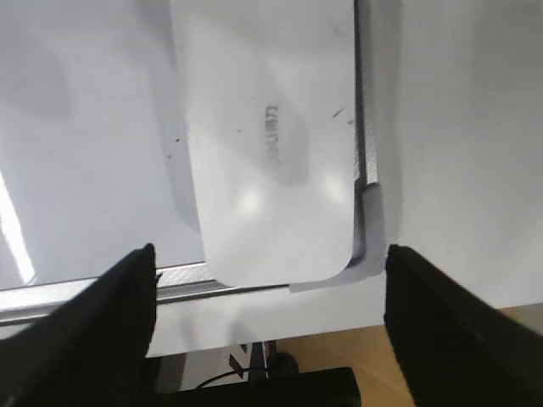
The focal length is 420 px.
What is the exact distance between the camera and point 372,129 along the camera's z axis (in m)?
0.179

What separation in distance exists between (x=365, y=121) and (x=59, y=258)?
0.153m

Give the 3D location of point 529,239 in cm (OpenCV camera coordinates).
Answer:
(13.3, 2.7, 21.8)

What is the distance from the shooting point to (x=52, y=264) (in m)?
0.197

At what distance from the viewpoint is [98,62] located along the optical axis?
0.553 ft

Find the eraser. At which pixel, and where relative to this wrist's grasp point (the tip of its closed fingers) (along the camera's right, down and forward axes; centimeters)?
[271, 144], offset (0.1, -4.1, 2.7)

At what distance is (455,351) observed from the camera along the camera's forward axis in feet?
0.268

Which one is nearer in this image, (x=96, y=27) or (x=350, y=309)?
(x=96, y=27)

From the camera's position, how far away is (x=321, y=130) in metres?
0.148

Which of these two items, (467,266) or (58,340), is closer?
(58,340)

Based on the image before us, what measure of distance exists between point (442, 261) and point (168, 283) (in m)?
0.141

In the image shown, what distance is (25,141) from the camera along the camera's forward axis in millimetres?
177

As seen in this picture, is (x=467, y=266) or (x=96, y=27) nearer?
(x=96, y=27)

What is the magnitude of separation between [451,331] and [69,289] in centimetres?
17.9

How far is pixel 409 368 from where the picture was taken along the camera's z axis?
105mm

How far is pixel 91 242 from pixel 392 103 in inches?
5.98

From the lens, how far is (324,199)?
0.158 meters

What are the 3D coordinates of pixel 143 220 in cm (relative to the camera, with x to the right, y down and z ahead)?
(-6.0, 1.5, 19.2)
